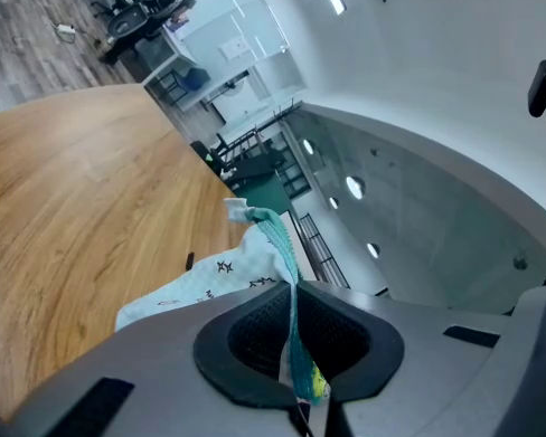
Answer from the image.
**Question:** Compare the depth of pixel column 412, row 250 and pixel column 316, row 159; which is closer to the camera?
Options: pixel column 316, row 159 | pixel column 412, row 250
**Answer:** pixel column 412, row 250

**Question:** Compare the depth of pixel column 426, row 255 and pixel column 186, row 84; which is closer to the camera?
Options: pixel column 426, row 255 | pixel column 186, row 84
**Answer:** pixel column 186, row 84

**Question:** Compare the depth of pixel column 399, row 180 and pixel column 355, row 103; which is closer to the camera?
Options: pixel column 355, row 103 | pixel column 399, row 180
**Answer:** pixel column 355, row 103

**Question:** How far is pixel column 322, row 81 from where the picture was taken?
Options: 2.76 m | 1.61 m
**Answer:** 2.76 m

